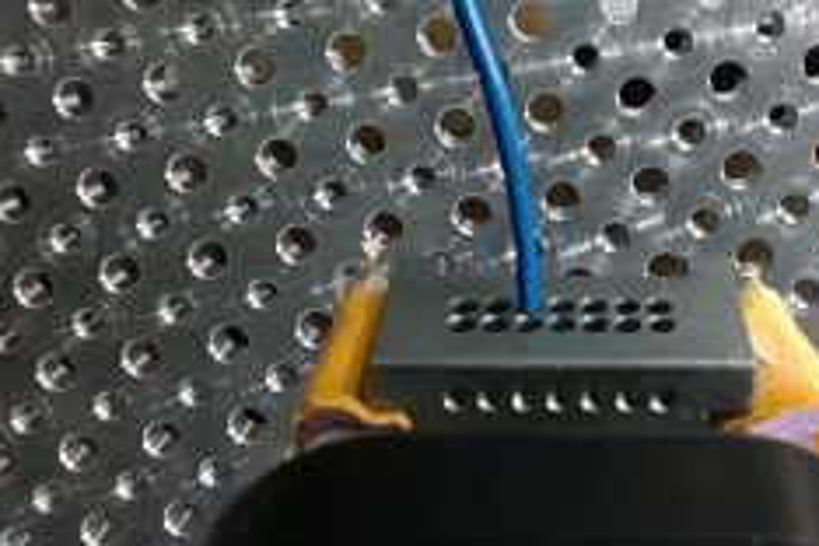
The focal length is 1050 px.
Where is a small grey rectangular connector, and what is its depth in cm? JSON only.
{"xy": [631, 355], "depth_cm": 11.0}
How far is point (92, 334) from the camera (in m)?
0.239
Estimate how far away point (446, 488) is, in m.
0.080
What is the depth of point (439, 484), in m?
0.080
